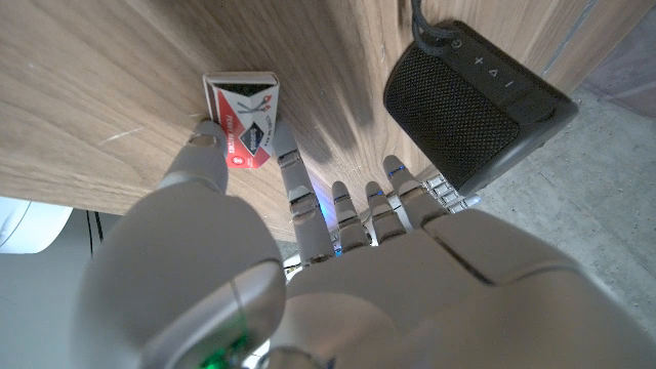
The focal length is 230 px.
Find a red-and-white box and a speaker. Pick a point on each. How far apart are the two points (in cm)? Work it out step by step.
Red-and-white box: at (240, 91), depth ≈ 10.8 cm
Speaker: at (479, 112), depth ≈ 13.7 cm
Gap in the image plane ≈ 13.3 cm
Depth gap = 13.7 − 10.8 = 2.9 cm
Straight-line distance = √(gap in the image plane² + depth gap²) = √(13.3² + 2.9²) = 13.6 cm
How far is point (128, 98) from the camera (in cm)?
10.2
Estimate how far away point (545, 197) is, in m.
0.628
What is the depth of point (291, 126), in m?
0.167
